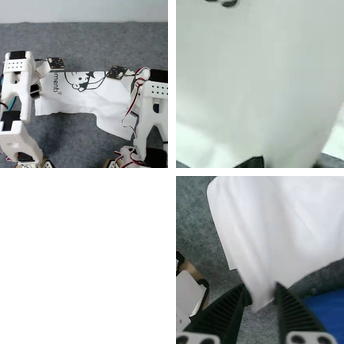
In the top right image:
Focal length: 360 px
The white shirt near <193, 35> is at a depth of 15cm.
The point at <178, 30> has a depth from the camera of 15cm.
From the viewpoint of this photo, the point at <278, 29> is 14cm away.
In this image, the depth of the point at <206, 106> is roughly 16cm.
